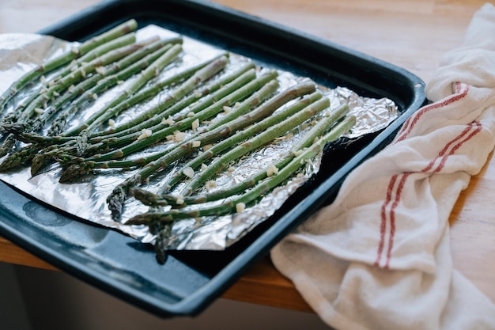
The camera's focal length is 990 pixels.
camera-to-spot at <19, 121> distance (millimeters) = 811
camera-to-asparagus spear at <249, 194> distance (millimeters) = 727
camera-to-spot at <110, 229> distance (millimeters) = 727
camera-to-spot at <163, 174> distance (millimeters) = 773
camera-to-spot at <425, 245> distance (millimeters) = 682
